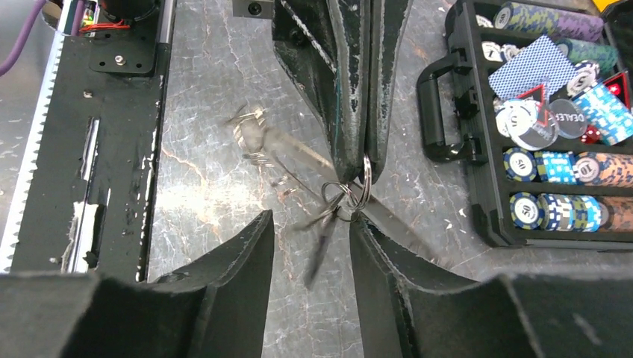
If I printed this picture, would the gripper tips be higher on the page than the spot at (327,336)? Yes.
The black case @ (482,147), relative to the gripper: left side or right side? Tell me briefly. Should be right.
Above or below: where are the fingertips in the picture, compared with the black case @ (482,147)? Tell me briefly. The fingertips appear below the black case @ (482,147) in the picture.
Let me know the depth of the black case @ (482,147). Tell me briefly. Roughly 35.5 cm.
